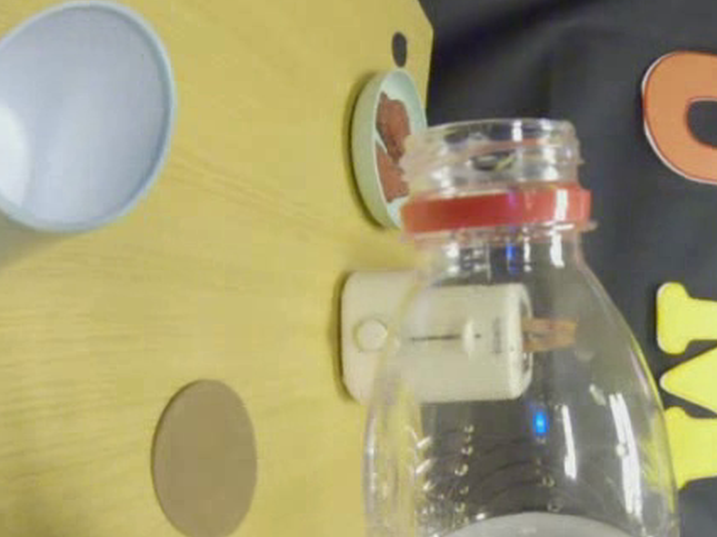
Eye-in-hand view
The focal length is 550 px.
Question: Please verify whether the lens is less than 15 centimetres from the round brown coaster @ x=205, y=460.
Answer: no

